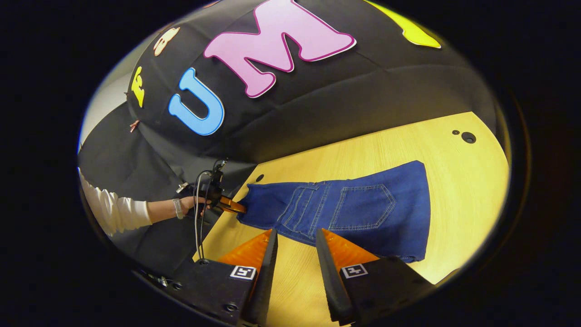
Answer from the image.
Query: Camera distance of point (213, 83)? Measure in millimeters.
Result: 368 mm
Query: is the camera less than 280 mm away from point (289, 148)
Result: no
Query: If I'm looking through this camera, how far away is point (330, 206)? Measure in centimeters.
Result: 29.1 cm
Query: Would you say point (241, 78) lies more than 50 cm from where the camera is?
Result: no
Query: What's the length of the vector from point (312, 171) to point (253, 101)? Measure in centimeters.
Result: 32.3 cm
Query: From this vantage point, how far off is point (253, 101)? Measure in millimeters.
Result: 409 mm
